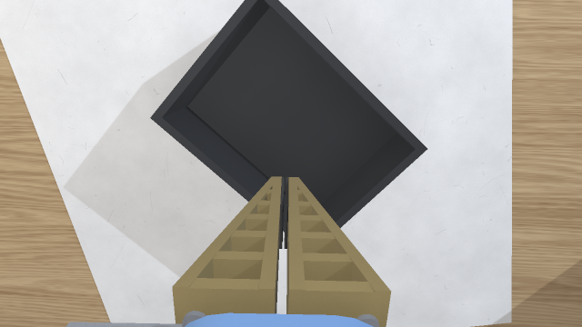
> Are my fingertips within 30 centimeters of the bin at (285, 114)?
Yes
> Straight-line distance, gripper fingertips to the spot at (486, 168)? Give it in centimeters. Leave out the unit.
24.9
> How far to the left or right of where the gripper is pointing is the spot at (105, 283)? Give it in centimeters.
19.6 to the left
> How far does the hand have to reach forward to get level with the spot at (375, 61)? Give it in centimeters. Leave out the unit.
17.2
